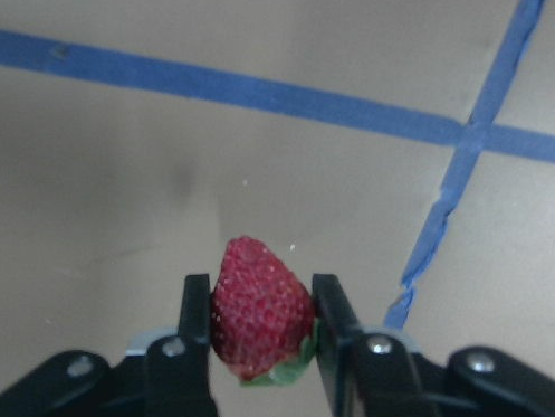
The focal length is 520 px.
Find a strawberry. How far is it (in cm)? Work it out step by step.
Position in the image: (260, 310)
Opposite edges: (265, 245), (265, 385)
Apparent size = 385 - 245 = 140 px
Actual size ≈ 4.1 cm
Distance from the camera = focal length × actual size / apparent size = 520 × 4.1 / 140 = 15.2 cm
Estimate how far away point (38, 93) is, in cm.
15.3
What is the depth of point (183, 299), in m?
0.14
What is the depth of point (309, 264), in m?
0.19
